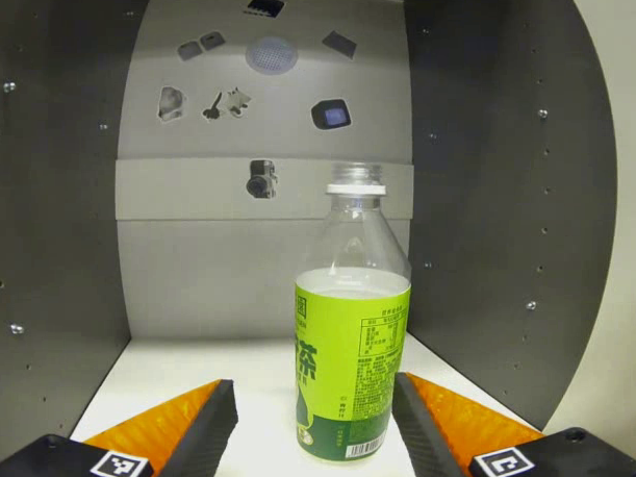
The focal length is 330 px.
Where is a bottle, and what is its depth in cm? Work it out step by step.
Position in the image: (353, 278)
Endpoints: (296, 310), (407, 314)
Span in the image = √((407 − 296)² + (314 − 310)²) = 111 px
Real span ≈ 5.9 cm
Distance = focal length × real span / span in the image = 330 × 5.9 / 111 = 17.5 cm
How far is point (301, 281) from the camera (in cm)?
17.4
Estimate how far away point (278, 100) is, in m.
0.36
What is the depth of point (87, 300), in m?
0.25
